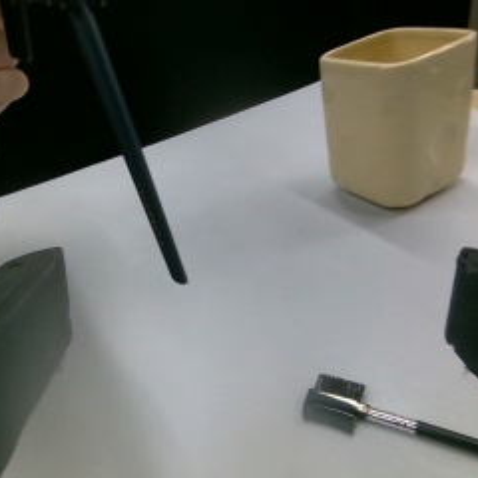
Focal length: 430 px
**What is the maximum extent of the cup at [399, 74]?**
13.8 cm.

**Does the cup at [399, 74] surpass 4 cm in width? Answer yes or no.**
Yes.

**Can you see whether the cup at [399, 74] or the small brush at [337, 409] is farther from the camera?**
The cup.

